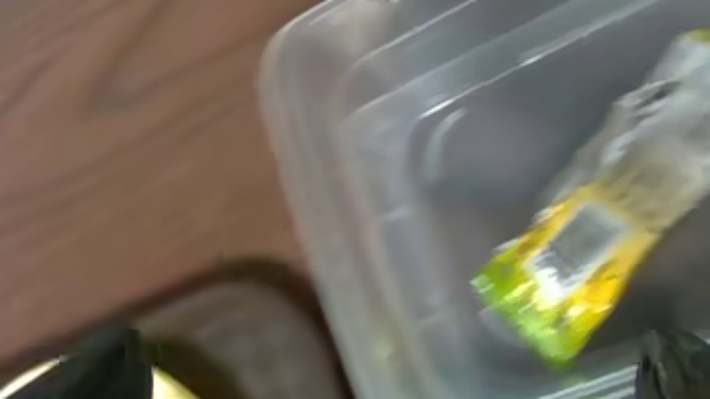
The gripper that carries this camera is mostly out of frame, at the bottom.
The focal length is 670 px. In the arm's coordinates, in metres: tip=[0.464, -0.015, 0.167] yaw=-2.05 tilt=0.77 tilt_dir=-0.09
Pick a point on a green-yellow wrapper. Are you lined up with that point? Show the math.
Green-yellow wrapper: at (645, 191)
Where the gripper would land, going straight down: (537, 348)
Offset right in the picture: about 0.041 m
Offset up in the picture: about 0.049 m
Picture right, in the arm's axes = (cos(yaw), sin(yaw)) = (cos(-2.05), sin(-2.05)) = (-0.461, -0.887)
Picture up, in the arm's axes = (-sin(yaw), cos(yaw)) = (0.887, -0.461)
Move = offset right * picture right + offset up * picture up = 0.041 * (-0.461, -0.887) + 0.049 * (0.887, -0.461) = (0.025, -0.059) m
New position = tip + move = (0.464, -0.015) + (0.025, -0.059) = (0.489, -0.074) m
Distance to move = sqrt(0.025^2 + (-0.059)^2) = 0.064 m
Lined up (within 0.02 m)? 0.064 >= 0.02, so no
